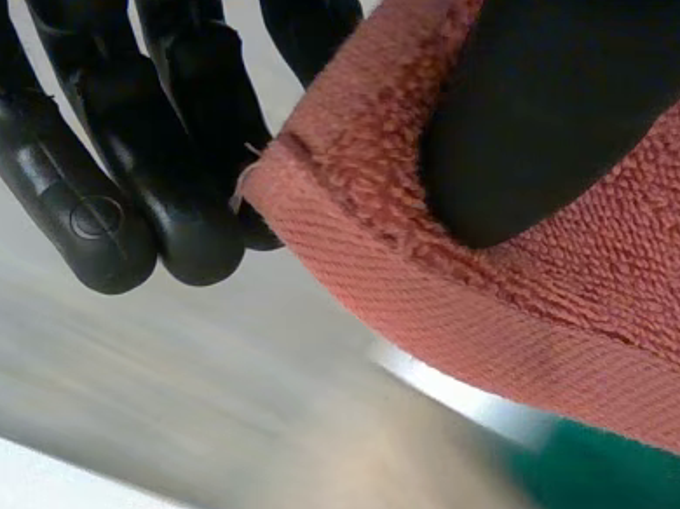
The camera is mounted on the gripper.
Prompt: Which object, the spot at (258, 58) or the spot at (454, 433), has more distance to the camera?
Response: the spot at (258, 58)

Prompt: Depth check: is the spot at (201, 393) in front of the spot at (346, 487) from the camera's point of view?
Response: no

Prompt: How far from the camera would you say the spot at (40, 295) is?
Response: Its depth is about 0.526 metres.

Prompt: Given 0.17 metres, is the spot at (405, 490) nearer the camera than that?
Response: no

Prompt: I want to know how far the spot at (361, 506) is from the camera.
Response: About 0.246 metres.

